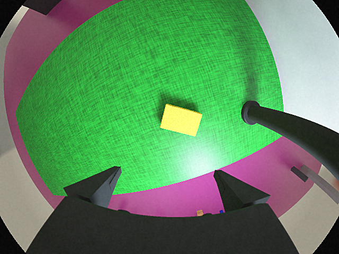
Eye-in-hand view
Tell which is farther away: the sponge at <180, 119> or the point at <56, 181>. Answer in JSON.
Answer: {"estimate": "point at <56, 181>"}
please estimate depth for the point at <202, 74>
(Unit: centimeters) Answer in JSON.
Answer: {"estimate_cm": 34.1}
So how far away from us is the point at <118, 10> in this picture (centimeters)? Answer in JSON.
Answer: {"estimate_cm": 26.6}
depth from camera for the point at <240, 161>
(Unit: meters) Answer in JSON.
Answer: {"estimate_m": 1.187}
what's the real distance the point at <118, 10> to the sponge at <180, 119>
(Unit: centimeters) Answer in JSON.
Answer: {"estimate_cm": 48.4}
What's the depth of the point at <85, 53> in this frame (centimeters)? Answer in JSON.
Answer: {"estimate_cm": 31.1}
